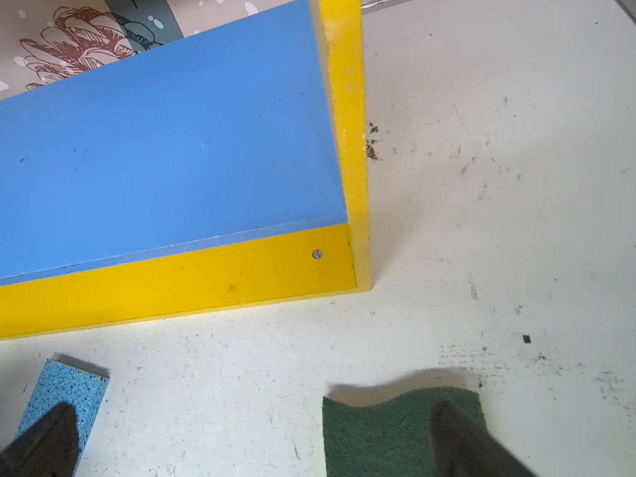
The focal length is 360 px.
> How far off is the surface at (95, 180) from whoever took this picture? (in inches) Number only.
9.8
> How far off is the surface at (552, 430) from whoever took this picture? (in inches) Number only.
11.2
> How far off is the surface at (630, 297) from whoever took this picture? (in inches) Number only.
12.3
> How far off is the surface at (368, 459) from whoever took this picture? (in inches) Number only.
10.6
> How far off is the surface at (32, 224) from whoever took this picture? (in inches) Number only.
9.5
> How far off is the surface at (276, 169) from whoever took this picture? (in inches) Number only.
9.0
